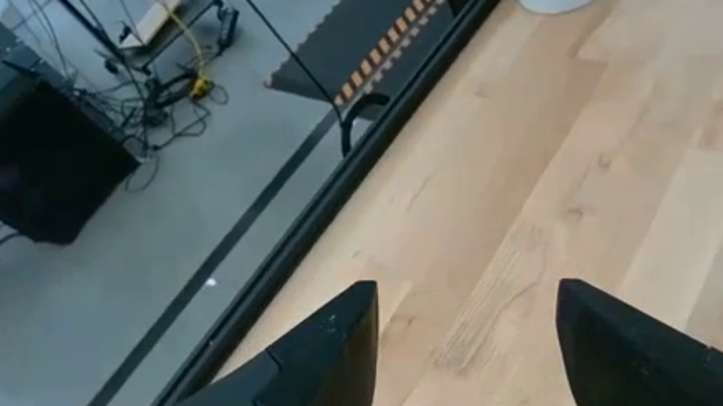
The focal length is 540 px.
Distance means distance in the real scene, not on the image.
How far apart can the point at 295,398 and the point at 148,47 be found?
9.514 ft

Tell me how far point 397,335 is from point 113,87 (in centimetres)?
268.6

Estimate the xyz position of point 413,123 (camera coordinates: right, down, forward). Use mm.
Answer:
(53, -79, 531)

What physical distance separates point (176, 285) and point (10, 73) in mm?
1111

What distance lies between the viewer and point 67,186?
2.287m

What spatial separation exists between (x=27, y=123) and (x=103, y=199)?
0.408m

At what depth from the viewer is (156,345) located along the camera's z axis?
5.709 feet

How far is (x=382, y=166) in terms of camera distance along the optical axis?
51.5 centimetres

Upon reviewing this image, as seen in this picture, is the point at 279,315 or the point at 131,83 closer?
the point at 279,315

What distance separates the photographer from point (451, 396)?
0.355 metres

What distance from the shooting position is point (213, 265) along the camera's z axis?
1.844 meters

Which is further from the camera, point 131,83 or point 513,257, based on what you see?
point 131,83

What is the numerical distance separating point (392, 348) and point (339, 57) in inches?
75.46

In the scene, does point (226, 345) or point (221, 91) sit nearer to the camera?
point (226, 345)

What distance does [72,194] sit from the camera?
2307mm

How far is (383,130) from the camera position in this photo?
0.524 metres

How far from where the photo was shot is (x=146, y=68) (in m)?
2.664

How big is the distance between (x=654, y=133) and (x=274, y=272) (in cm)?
33.5

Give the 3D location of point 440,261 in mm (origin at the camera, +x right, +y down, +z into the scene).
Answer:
(63, 46, 423)

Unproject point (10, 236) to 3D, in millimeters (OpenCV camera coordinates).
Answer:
(-1548, 149, 2550)

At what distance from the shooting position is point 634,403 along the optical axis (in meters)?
0.070

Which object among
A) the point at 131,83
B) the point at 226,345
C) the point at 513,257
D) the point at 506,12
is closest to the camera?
the point at 513,257

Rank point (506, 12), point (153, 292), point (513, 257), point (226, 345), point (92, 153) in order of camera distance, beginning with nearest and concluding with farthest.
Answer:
point (513, 257)
point (226, 345)
point (506, 12)
point (153, 292)
point (92, 153)
